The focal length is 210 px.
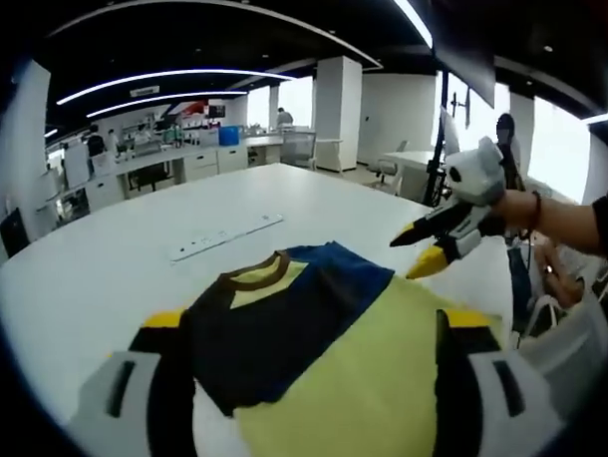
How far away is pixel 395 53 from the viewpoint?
9.925 ft

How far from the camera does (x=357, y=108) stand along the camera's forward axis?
4164 millimetres

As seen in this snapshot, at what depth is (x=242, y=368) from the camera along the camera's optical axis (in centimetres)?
19.3

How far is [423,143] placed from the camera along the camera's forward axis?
4.035 m

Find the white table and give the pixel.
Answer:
(84, 279)

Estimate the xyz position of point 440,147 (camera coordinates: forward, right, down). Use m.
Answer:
(0.732, 0.593, -0.355)

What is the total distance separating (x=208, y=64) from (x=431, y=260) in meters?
5.782

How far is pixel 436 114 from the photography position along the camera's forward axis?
3.575 metres

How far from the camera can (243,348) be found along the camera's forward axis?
218mm

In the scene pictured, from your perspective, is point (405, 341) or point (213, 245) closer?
point (405, 341)

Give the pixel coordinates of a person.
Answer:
(504,140)

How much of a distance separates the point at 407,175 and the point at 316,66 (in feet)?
13.464

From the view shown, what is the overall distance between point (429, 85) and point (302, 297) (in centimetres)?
542.8

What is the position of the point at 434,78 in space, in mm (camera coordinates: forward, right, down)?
(3224, 2971, -3468)

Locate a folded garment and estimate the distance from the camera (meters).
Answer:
[313,319], 0.265 meters

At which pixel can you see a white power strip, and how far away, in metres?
(228, 237), 0.453 metres

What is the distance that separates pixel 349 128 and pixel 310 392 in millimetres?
4786

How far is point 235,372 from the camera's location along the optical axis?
0.186m

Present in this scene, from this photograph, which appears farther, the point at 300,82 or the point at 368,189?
the point at 300,82

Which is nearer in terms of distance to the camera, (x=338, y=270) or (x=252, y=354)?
(x=252, y=354)

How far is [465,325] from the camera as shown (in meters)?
0.067
